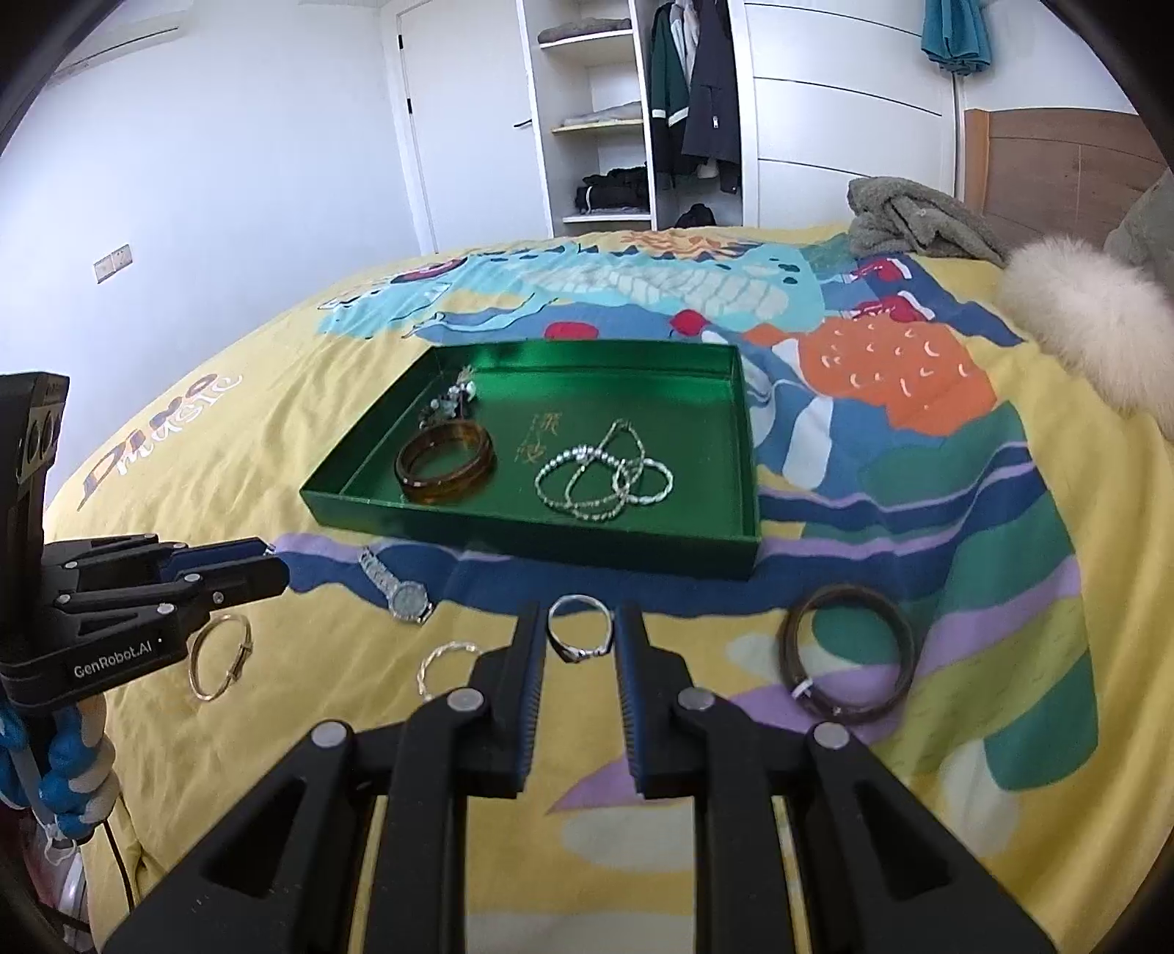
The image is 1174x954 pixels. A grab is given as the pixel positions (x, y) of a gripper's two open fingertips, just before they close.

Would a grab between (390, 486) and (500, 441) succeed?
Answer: Yes

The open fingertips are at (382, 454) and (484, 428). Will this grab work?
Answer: No

